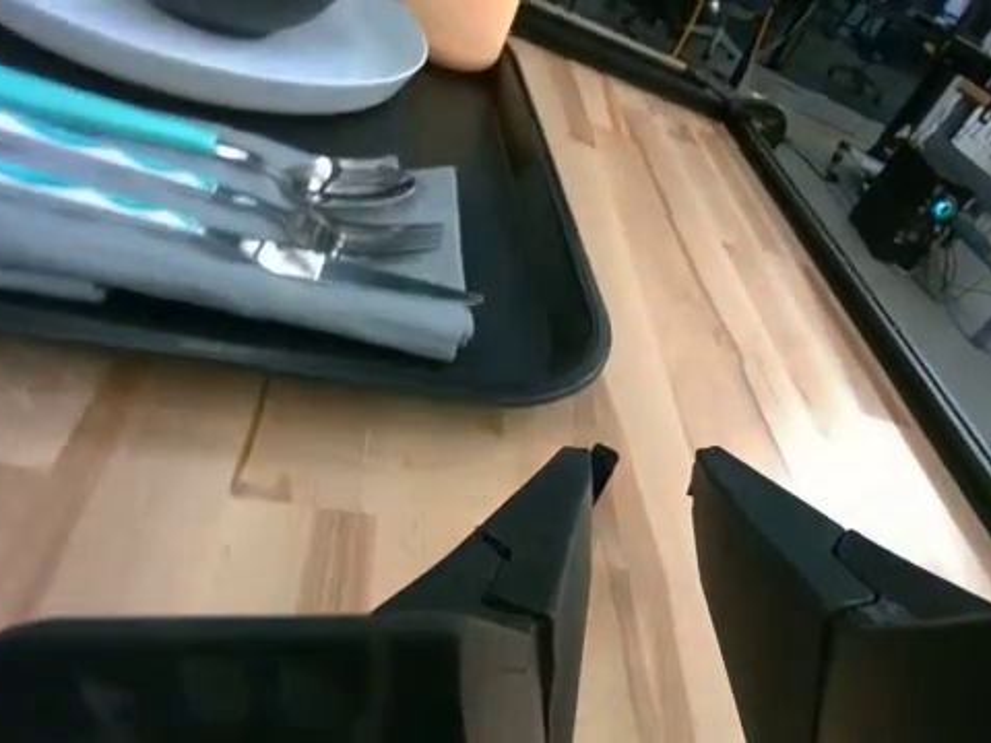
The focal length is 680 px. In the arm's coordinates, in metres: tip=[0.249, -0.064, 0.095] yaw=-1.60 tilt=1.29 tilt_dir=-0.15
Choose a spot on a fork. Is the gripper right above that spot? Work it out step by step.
Fork: at (296, 261)
Spot straight below the gripper: below the image
Gap right in the image ≈ -0.098 m
Gap up in the image ≈ 0.152 m
Image right, in the arm's axes = (cos(yaw), sin(yaw)) = (cos(-1.60), sin(-1.60)) = (-0.029, -1.000)
Image up, in the arm's axes = (-sin(yaw), cos(yaw)) = (1.000, -0.029)
Move = gap right × image right + gap up × image up = -0.098 × (-0.029, -1.000) + 0.152 × (1.000, -0.029) = (0.155, 0.094) m
Target = tip + move = (0.249, -0.064) + (0.155, 0.094) = (0.404, 0.030) m
Distance to move = √(0.155² + 0.094²) = 0.181 m
Lined up (within 0.02 m)? 0.181 ≥ 0.02, so no
